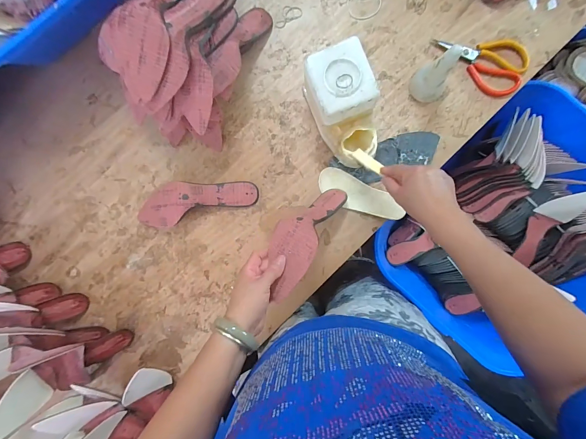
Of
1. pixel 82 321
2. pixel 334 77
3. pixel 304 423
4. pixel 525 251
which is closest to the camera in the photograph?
pixel 304 423

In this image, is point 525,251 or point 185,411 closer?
point 185,411

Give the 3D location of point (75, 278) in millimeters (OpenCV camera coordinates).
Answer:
(-484, 131, 671)

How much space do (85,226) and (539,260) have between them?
42.78 inches

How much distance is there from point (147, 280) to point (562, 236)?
979 mm

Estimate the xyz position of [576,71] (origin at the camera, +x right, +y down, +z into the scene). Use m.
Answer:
(1.080, -0.564, 1.069)

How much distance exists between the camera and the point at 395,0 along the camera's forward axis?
1.927 feet

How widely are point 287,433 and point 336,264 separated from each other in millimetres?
417

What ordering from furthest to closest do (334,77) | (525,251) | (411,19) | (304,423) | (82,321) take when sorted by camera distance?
1. (525,251)
2. (82,321)
3. (411,19)
4. (334,77)
5. (304,423)

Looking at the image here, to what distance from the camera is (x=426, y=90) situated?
21.86 inches

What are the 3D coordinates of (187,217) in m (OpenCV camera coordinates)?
(-0.229, -0.005, 0.640)

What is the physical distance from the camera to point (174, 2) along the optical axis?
46.5cm

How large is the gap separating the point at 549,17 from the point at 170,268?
0.943m

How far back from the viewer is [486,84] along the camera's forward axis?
57.5 centimetres

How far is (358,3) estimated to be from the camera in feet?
1.961

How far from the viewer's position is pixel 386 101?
1.974 ft

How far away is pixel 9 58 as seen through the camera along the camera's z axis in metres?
0.487

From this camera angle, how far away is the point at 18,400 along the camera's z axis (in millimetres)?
566

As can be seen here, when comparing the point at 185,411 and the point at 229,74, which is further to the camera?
the point at 229,74

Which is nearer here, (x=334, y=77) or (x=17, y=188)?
(x=334, y=77)

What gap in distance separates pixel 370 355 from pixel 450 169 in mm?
679

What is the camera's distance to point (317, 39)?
0.607 metres

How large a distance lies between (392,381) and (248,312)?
0.219 meters
